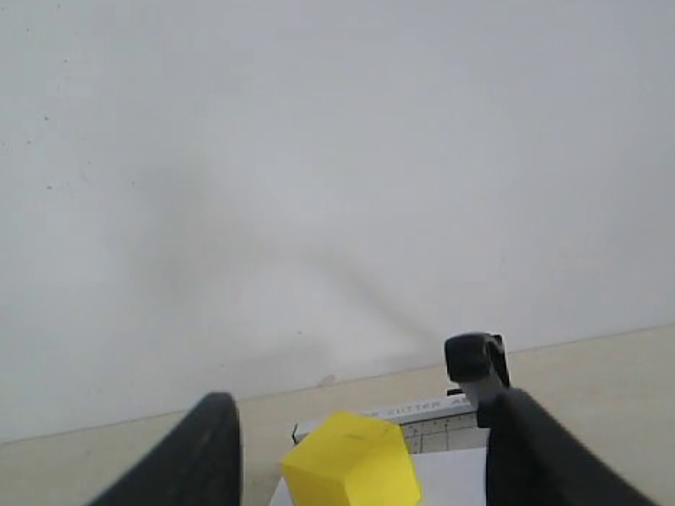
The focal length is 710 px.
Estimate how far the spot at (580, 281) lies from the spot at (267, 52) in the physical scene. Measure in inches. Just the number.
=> 14.6
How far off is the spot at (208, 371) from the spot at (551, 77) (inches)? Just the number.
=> 18.7
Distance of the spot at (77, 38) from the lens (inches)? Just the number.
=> 26.8
